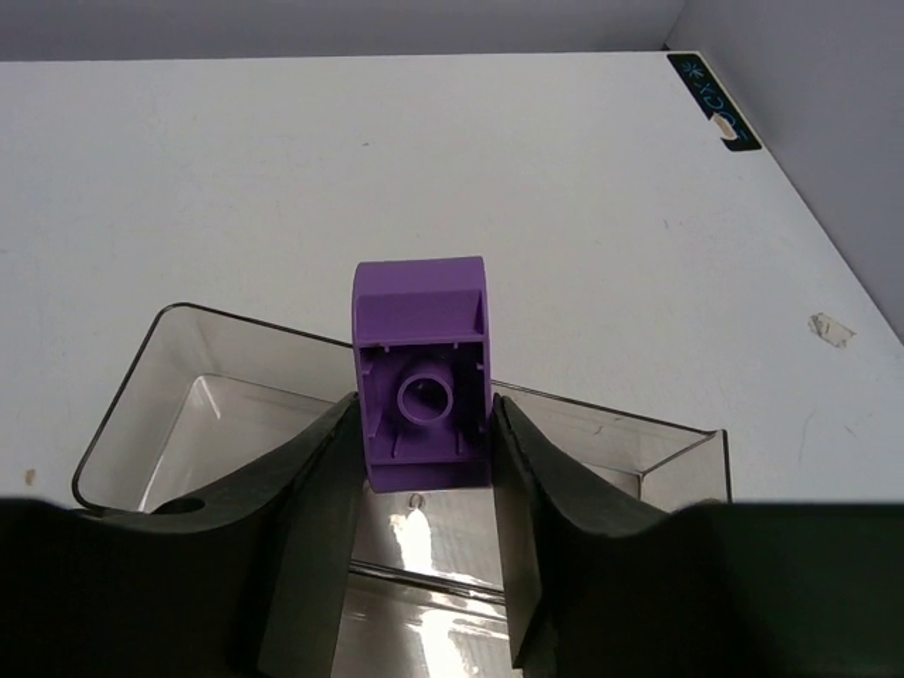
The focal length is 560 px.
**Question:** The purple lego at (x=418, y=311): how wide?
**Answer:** ~1.2 inches

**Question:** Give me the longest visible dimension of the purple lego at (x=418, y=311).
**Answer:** ~2.3 inches

